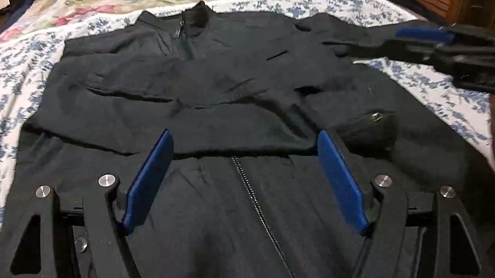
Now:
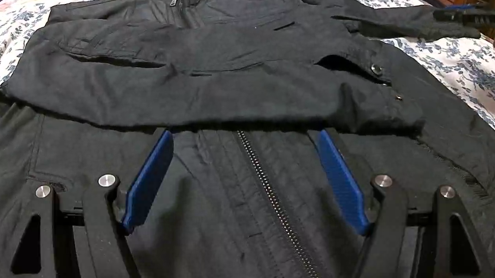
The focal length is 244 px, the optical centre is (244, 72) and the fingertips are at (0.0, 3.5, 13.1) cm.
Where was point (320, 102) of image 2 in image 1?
[305, 128]
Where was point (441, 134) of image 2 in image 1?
[421, 151]
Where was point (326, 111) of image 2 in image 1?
[309, 137]
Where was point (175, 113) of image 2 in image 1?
[183, 142]
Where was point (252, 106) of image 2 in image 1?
[247, 135]
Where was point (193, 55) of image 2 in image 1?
[196, 88]
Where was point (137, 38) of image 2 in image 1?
[147, 73]
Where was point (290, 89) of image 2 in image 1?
[280, 117]
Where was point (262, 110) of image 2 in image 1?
[255, 138]
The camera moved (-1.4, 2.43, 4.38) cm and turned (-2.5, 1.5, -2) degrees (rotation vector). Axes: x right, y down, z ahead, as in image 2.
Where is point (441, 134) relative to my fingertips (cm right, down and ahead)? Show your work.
Same point in image 1: (421, 151)
Lens distortion: too large to triangulate
Depth ≈ 17.1 cm
Right of the camera ≈ 18.9 cm
Down from the camera ≈ 5.9 cm
From the fingertips = (right, down, depth) − fingertips = (18.9, 5.9, 17.1) − (0.0, 3.5, 13.1) = (18.9, 2.4, 4.0) cm
If I closed now, would that point be between the fingertips? no
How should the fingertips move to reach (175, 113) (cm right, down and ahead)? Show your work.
Same point in image 1: (183, 142)
Lens distortion: too large to triangulate
Depth ≈ 18.8 cm
Right of the camera ≈ -5.5 cm
Down from the camera ≈ 3.2 cm
From the fingertips = (right, down, depth) − fingertips = (-5.5, 3.2, 18.8) − (0.0, 3.5, 13.1) = (-5.5, -0.3, 5.7) cm
If I closed now, would that point be between the fingertips? no
